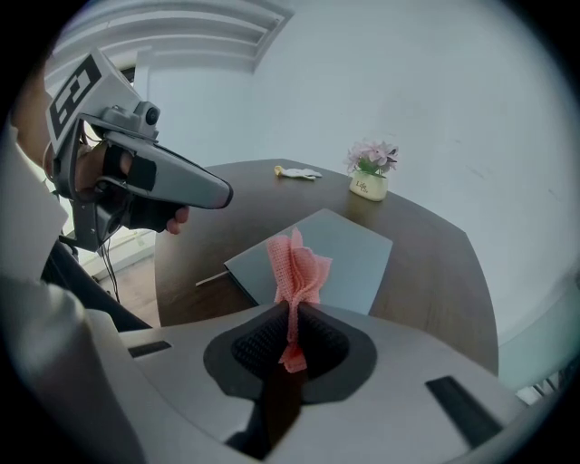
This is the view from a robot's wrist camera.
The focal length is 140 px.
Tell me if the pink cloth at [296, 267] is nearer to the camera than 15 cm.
Yes
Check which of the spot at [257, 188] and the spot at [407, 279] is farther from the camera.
The spot at [257, 188]
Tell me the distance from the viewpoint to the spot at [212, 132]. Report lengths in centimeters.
99.4 cm
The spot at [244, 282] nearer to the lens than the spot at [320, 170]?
Yes
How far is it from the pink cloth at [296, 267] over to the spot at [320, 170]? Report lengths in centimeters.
76.2 cm
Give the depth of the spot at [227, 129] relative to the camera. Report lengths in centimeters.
105.8 cm
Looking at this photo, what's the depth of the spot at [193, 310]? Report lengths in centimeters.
11.8 cm
